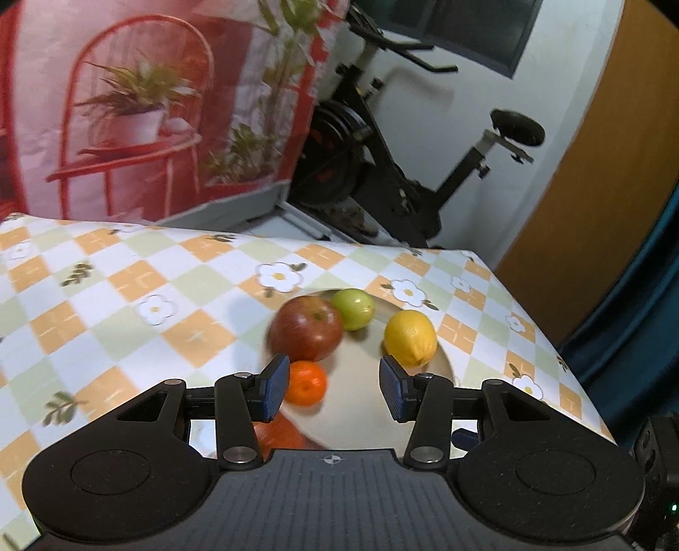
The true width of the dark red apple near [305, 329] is 6.5 centimetres.
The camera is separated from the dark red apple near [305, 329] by 26.1 centimetres.
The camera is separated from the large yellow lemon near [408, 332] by 30.3 centimetres.
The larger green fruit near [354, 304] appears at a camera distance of 32.1 centimetres.
